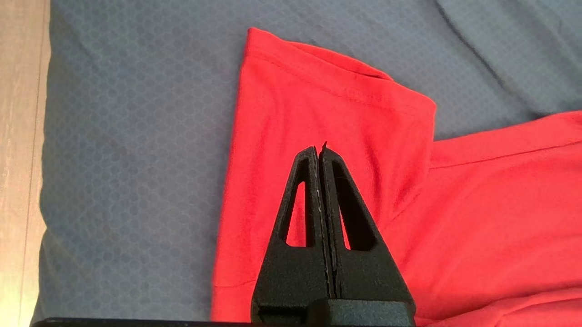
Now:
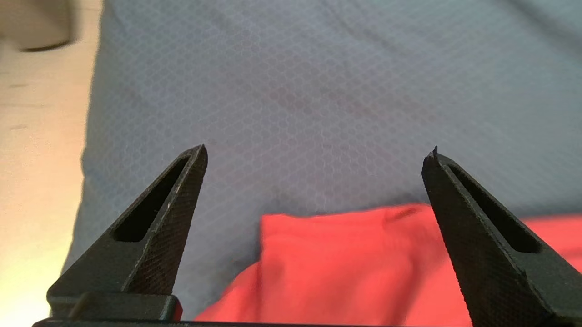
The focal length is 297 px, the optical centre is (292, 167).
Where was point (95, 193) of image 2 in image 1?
[72, 257]
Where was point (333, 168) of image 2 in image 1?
hidden
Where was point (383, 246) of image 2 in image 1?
hidden
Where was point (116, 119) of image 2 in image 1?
[93, 172]
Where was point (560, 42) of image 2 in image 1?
[508, 98]
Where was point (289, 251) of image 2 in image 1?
hidden
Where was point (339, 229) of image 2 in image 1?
hidden
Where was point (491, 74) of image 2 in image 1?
[460, 125]
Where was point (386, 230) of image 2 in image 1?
hidden
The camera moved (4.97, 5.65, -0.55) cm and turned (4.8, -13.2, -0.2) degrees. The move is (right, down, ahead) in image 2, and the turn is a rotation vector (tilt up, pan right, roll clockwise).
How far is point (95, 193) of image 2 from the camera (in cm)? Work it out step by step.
Match in image 1: (72, 257)
Lens distortion: small
With the camera's turn undone = (72, 257) rotated by (-4.8, 13.2, 0.2) degrees = (159, 271)
Shift in y = 271 - 193 = 78 px
Pixels from centre = 271 - 167 = 104 px
Depth = (focal length × move down - pixels from centre × move ahead) / shift = (297 × 5.65 - 104 × (-0.55)) / 78 = (1678.05 - (-57.2)) / 78 = 1735.25 / 78 = 22.2 cm
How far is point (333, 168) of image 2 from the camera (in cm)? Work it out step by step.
Match in image 1: hidden, so can't triangulate
Depth by eye ≈ 21.9 cm
